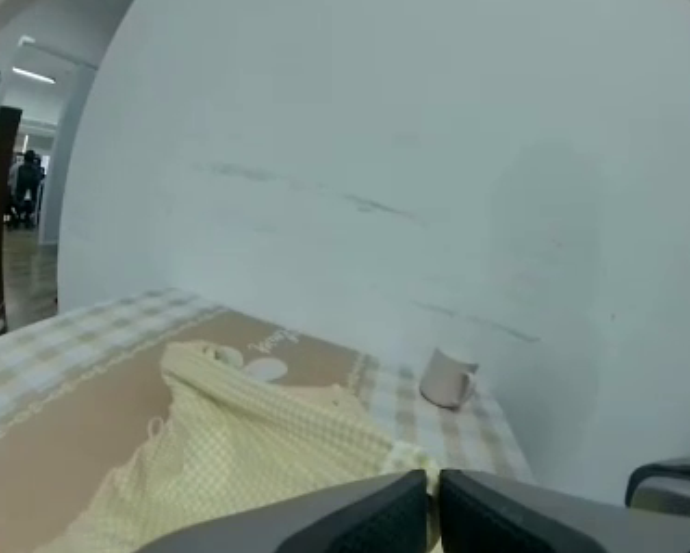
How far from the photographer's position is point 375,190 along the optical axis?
535 mm

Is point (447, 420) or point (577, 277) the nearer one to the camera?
point (447, 420)

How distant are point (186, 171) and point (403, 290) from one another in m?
0.554

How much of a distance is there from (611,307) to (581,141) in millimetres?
359

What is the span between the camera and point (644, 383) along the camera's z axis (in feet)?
1.308

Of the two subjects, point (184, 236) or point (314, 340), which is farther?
point (184, 236)

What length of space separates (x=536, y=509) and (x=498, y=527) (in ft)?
0.042

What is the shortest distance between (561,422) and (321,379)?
56.5 cm

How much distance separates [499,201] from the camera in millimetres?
478

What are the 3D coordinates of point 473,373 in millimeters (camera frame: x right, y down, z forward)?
(206, 156, 401)

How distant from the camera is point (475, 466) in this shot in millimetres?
274

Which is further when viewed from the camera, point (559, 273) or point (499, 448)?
point (559, 273)

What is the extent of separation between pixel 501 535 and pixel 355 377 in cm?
42.0

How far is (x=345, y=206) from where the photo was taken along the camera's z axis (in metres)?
0.551

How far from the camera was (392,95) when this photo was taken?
514mm

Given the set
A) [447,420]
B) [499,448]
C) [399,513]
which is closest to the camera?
[399,513]

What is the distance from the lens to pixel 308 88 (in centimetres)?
55.4

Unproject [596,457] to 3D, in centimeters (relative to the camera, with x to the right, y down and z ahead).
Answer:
(64.5, 46.2, 43.7)

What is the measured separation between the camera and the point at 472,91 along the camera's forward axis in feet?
1.560

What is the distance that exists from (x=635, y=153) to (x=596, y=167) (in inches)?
4.64

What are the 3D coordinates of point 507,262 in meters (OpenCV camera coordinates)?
(0.305, -0.038, 0.482)

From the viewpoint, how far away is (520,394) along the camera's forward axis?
0.487 m

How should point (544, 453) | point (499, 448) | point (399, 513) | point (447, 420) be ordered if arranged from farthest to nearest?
point (544, 453), point (447, 420), point (499, 448), point (399, 513)
